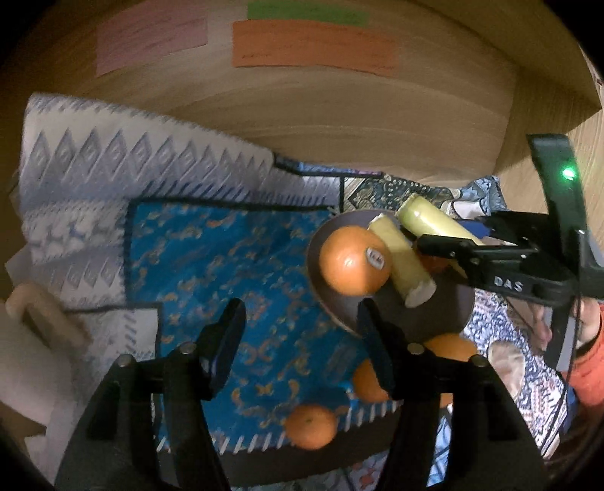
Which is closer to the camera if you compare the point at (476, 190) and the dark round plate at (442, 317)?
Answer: dark round plate at (442, 317)
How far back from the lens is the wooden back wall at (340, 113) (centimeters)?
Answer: 26.0
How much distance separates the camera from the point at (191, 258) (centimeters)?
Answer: 19.5
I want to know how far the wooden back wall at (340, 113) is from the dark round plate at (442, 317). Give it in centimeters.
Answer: 26.3
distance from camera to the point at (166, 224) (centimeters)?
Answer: 15.7
